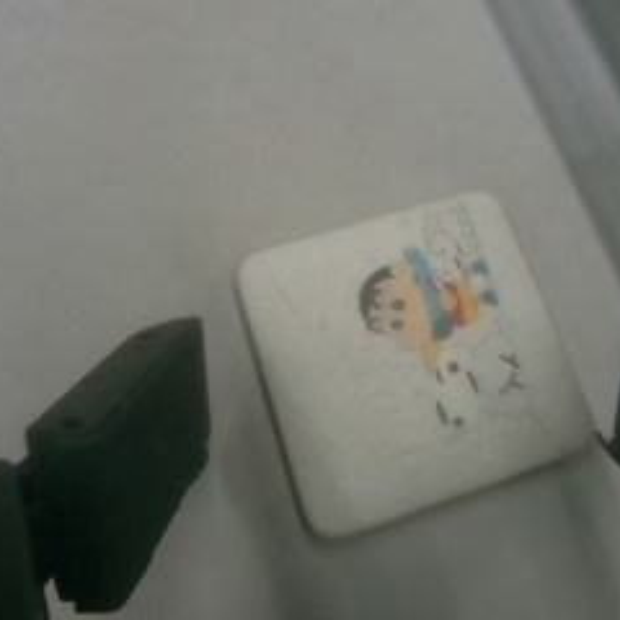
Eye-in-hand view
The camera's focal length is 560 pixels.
How wide is the tile where the fingers would close on it (cm)? 5.8 cm
The tile is how far from the camera (cm)? 11.1 cm
